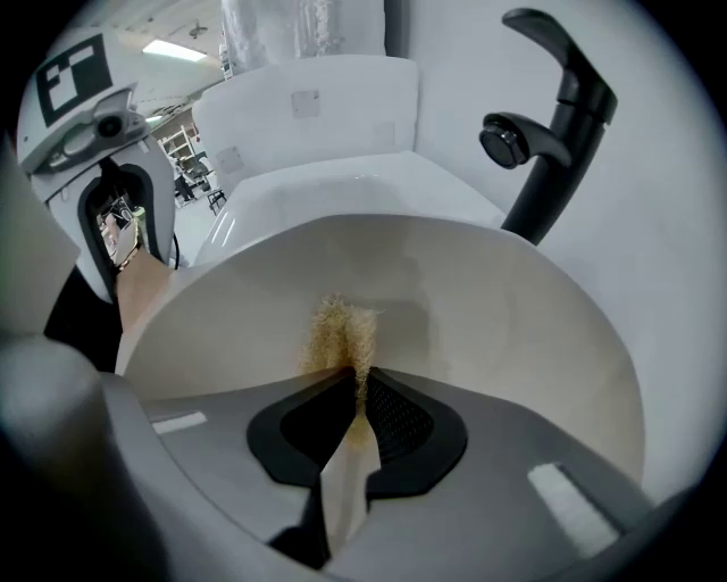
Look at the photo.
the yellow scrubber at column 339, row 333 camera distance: 11.6 cm.
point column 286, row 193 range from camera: 27.1 cm.
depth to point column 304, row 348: 12.2 cm.
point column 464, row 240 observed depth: 9.5 cm.
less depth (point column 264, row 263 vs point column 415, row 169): Point column 264, row 263.
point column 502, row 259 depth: 9.2 cm.
